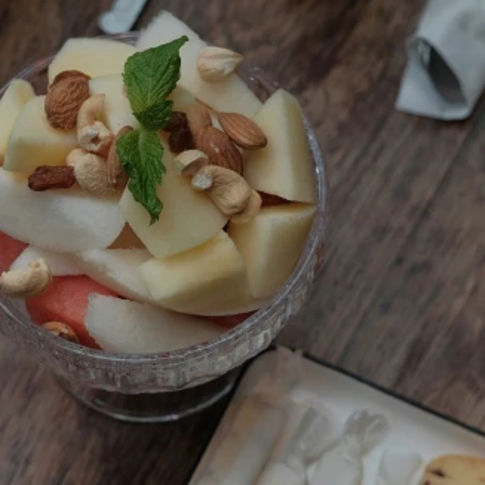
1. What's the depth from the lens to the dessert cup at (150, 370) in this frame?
About 667 millimeters.
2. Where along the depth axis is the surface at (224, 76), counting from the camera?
About 685 millimeters.
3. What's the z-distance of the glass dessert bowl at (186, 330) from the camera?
About 669 millimeters.
